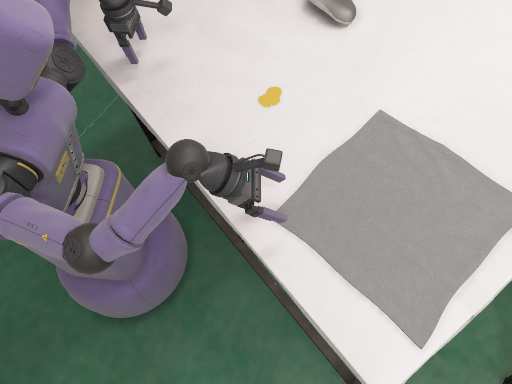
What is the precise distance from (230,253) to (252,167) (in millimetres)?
975

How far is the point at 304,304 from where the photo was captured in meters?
0.689

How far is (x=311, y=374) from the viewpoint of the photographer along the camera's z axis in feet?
4.309

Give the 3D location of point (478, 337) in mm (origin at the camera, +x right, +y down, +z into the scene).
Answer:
(695, 454, 1306)

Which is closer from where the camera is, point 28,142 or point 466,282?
point 466,282

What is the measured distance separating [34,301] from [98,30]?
40.40 inches

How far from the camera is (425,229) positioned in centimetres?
72.1

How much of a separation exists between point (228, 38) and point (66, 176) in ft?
1.645

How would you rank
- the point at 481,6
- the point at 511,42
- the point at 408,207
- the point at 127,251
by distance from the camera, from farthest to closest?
the point at 481,6, the point at 511,42, the point at 408,207, the point at 127,251

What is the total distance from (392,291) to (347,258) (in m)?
0.088

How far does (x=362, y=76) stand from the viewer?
904 millimetres

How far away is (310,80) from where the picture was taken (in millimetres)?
916

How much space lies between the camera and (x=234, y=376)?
133.8cm

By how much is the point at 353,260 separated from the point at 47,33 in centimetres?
60.9

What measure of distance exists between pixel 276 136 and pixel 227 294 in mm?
786

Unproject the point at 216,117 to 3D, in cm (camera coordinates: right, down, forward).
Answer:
(-8.5, -16.0, 89.9)

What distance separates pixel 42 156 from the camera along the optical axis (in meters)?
0.781

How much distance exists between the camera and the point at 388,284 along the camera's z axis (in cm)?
68.4

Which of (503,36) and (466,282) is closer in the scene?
(466,282)

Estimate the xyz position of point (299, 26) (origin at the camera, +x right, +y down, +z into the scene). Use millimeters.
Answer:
(104, -396, 1001)

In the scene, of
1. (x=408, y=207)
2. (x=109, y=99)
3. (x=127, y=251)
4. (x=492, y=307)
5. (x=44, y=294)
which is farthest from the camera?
(x=109, y=99)

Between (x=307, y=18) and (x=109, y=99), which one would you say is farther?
(x=109, y=99)

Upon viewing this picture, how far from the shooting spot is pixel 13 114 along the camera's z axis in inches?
30.09
